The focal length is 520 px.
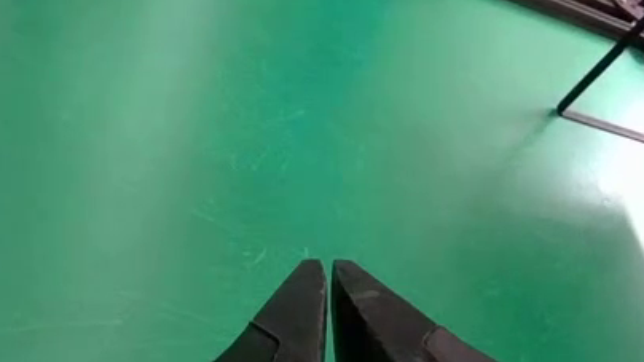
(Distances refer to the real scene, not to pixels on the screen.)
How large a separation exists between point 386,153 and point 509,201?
0.096m

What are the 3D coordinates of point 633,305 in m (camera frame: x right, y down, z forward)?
(0.206, 0.083, 0.353)

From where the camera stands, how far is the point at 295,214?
0.292 metres

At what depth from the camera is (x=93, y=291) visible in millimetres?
221

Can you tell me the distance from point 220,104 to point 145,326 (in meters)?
0.153

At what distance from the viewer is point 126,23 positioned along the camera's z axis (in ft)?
1.112

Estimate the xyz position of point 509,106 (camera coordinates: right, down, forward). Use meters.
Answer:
(0.158, -0.063, 0.453)

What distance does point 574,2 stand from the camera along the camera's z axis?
0.634 meters

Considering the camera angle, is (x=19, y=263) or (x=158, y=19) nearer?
(x=19, y=263)

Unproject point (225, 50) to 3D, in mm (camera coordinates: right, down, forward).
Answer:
(-67, -90, 359)

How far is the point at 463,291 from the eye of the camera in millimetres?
304

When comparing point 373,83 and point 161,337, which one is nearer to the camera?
point 161,337

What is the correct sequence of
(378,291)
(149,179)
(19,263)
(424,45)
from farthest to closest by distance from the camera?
(424,45)
(149,179)
(19,263)
(378,291)

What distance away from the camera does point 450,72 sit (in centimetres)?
45.4

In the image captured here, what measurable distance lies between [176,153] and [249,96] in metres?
0.074

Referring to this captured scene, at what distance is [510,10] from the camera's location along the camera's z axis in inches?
23.05

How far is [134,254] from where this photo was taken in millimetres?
239

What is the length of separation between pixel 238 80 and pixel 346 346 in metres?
0.280

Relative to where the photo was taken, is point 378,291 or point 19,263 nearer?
point 378,291

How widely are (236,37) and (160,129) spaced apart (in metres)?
0.113

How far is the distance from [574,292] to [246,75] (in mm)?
256

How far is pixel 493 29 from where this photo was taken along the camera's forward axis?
53.8cm

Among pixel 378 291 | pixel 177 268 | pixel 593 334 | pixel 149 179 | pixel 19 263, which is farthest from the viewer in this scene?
pixel 593 334
